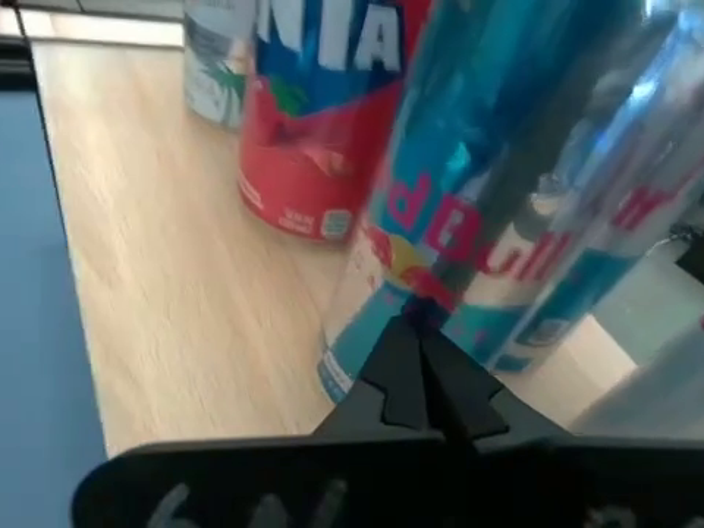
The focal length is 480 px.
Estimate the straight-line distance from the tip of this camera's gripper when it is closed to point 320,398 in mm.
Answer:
49

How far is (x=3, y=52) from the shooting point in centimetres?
46.9

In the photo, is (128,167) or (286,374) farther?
(128,167)

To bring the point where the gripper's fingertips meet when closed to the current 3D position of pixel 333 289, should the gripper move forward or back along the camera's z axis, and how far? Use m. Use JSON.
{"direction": "forward", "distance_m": 0.071}

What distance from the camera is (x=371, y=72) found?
0.14 meters

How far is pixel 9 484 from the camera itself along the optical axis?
235 mm

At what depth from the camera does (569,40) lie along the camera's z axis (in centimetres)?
7.7

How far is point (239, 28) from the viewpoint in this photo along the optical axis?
0.658 feet

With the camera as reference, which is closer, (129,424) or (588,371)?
(129,424)

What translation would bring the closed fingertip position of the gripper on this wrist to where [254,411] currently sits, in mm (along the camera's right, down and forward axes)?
(-44, 23, 27)

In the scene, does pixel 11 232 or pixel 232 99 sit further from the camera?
pixel 11 232

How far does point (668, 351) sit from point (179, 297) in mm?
146

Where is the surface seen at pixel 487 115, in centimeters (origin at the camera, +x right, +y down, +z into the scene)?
(2.6, -2.8, 8.9)

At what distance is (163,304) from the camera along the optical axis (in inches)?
6.20

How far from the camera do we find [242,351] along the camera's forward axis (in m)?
0.15

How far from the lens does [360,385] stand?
0.242ft

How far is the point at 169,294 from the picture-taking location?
6.33 inches

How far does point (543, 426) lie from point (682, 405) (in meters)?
0.07

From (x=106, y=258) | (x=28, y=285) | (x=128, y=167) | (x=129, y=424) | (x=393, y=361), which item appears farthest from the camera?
(x=28, y=285)

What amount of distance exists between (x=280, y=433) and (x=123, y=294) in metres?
0.07

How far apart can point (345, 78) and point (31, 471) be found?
243 mm

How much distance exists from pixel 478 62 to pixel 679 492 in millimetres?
73

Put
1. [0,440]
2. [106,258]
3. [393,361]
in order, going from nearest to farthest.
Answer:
1. [393,361]
2. [106,258]
3. [0,440]

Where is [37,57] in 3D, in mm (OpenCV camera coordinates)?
(-157, -103, 244)

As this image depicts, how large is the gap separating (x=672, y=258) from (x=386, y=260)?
2468 mm

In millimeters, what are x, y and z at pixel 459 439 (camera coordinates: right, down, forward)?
(16, 26, 69)

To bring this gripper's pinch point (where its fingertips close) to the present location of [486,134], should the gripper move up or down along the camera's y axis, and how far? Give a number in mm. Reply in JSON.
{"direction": "up", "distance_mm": 44}
